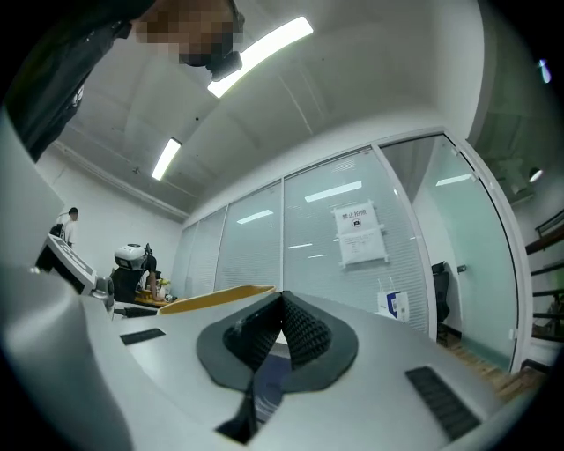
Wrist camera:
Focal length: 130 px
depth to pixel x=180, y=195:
320 cm.
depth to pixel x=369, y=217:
93 cm.
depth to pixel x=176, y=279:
243 cm.
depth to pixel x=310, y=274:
103 cm.
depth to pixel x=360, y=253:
88 cm.
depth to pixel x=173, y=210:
287 cm.
